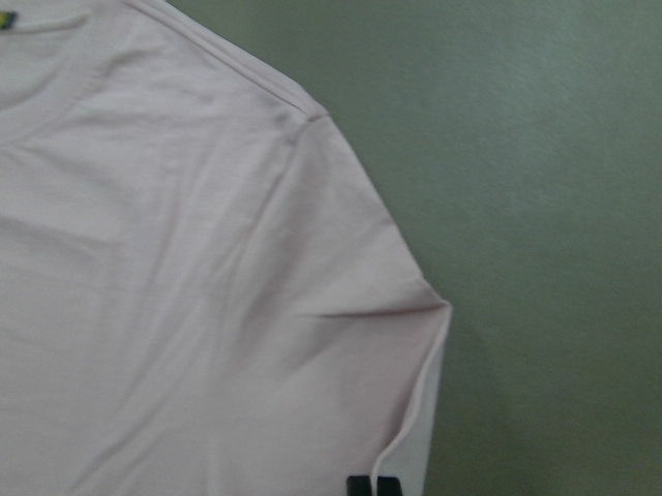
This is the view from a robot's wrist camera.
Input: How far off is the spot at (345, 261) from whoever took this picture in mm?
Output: 222
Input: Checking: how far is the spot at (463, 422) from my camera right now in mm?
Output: 202
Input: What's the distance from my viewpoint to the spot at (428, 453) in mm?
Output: 202
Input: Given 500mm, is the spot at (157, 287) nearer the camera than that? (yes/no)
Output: Yes.
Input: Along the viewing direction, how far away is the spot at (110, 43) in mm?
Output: 260
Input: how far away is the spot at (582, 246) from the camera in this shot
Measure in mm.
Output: 207
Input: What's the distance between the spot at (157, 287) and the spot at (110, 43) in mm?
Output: 138
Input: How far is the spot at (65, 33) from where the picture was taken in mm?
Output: 266
